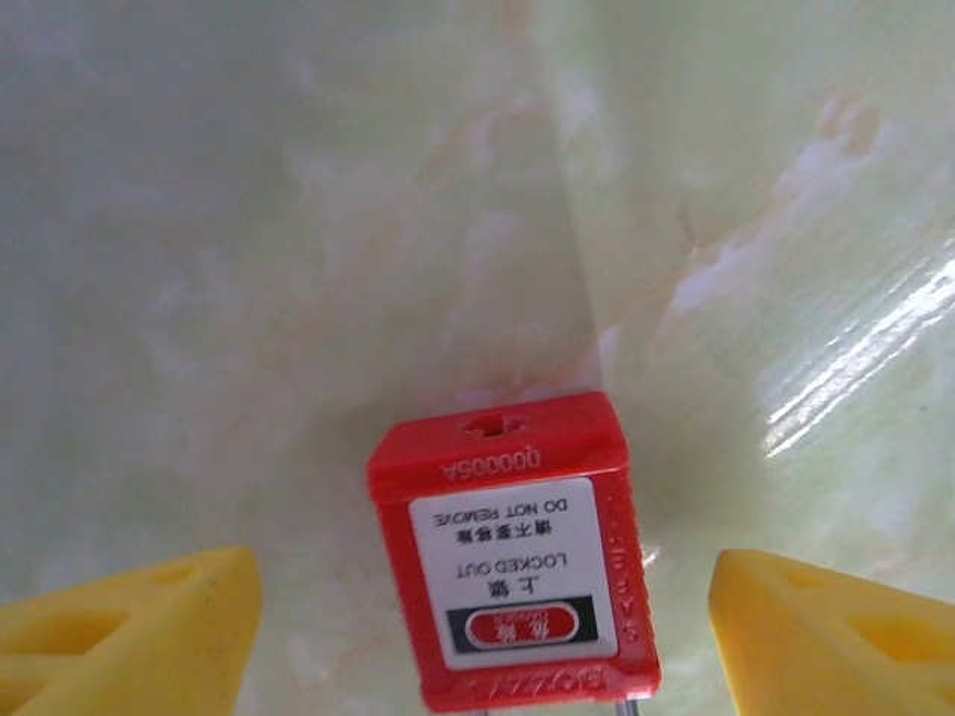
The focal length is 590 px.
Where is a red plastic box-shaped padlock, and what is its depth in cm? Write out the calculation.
Pixel: (505, 503)
Endpoints: (398, 580), (638, 543)
Span in pixels = √((638 − 398)² + (580 − 543)²) = 243 px
Physical span ≈ 3.7 cm
Depth = focal length × physical span ÷ span in pixels = 590 × 3.7 ÷ 243 = 9.0 cm
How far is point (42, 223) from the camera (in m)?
0.103
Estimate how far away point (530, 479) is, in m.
0.085
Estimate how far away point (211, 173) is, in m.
0.099
